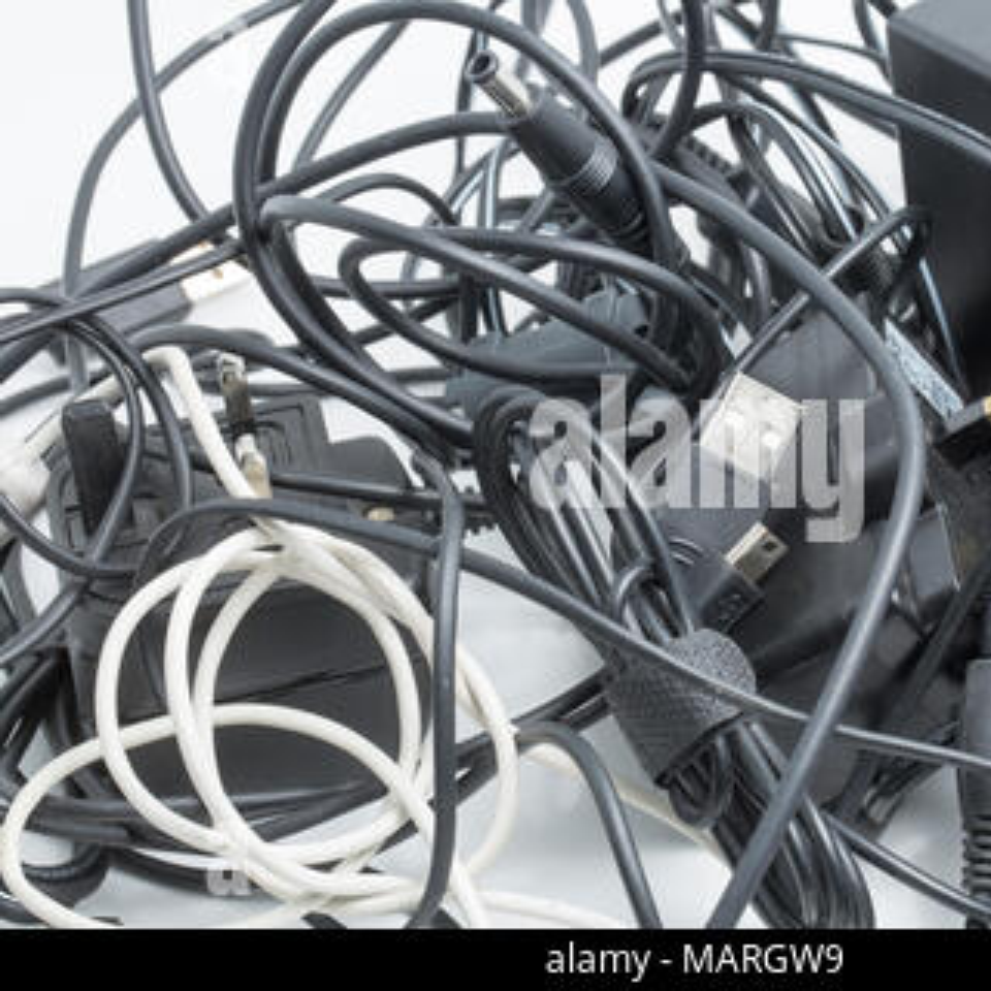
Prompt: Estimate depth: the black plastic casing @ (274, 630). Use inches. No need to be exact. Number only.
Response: 20

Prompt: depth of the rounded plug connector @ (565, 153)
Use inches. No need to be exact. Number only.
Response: 19

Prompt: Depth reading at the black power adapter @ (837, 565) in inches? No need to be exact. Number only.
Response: 19

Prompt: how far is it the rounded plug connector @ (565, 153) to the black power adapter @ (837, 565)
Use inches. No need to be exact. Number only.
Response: 3

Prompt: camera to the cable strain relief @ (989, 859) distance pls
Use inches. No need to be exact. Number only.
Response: 19

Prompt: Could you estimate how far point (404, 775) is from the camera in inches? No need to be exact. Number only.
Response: 19

